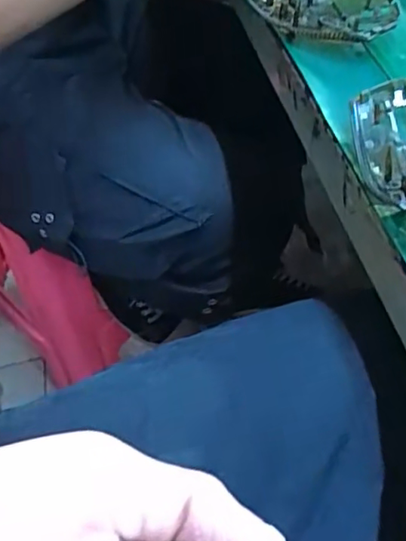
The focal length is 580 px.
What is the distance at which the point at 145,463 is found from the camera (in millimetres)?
173

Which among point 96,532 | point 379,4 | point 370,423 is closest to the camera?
point 96,532

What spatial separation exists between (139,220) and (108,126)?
0.306 ft

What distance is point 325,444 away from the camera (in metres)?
0.313

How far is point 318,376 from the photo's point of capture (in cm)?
33.0

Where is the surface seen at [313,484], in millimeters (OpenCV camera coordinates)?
(57, 109, 308)

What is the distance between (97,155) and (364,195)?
295mm

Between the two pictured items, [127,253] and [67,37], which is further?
[67,37]

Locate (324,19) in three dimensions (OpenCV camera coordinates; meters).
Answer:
(0.085, -0.176, 0.394)

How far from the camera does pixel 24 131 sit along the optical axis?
1.744 feet

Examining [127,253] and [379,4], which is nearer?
[379,4]

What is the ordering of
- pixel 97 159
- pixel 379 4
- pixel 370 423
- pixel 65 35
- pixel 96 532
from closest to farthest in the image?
pixel 96 532, pixel 370 423, pixel 379 4, pixel 97 159, pixel 65 35

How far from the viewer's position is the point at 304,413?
0.321 meters

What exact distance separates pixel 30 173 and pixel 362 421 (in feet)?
1.315

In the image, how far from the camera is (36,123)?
524mm

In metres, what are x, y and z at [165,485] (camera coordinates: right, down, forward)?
(-0.010, 0.060, 0.171)

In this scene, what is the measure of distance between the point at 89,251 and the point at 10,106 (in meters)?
0.158

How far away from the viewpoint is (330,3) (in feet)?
1.346

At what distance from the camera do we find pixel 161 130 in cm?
55.6

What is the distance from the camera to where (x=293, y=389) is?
0.329 metres

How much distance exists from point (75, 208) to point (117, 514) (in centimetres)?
45.5

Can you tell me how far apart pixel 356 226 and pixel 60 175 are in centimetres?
32.3

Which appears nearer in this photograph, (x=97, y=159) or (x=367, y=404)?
(x=367, y=404)
